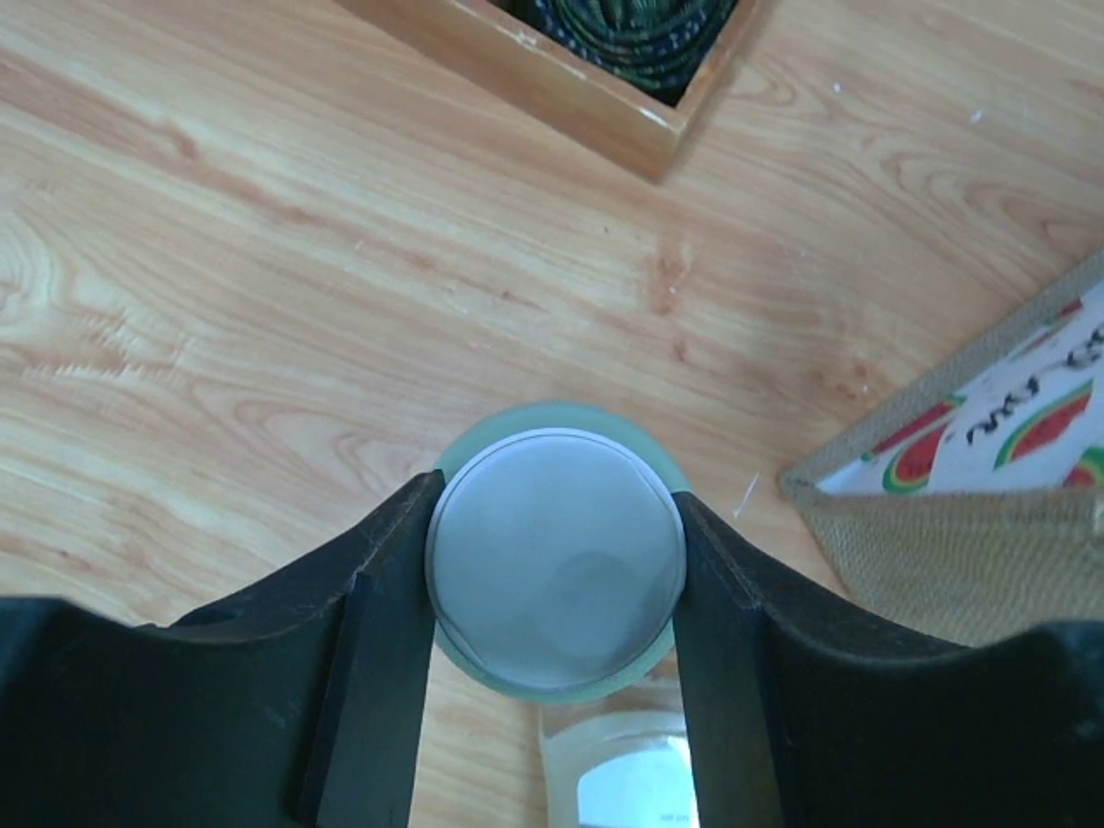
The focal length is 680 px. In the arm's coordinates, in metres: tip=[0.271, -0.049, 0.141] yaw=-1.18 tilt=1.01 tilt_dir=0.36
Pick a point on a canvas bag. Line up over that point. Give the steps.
Canvas bag: at (953, 509)
Spot straight below the gripper: (559, 503)
Error right in the picture ≈ 0.119 m
Error up in the picture ≈ 0.003 m
Picture right, in the arm's axes = (cos(yaw), sin(yaw)) = (cos(-1.18), sin(-1.18)) = (0.381, -0.925)
Picture up, in the arm's axes = (-sin(yaw), cos(yaw)) = (0.925, 0.381)
Move = error right × picture right + error up × picture up = 0.119 × (0.381, -0.925) + 0.003 × (0.925, 0.381) = (0.048, -0.109) m
New position = tip + move = (0.271, -0.049) + (0.048, -0.109) = (0.319, -0.158) m
Length of the move = √(0.048² + (-0.109)²) = 0.119 m
Lined up to begin with (within 0.02 m)? 0.119 ≥ 0.02, so no
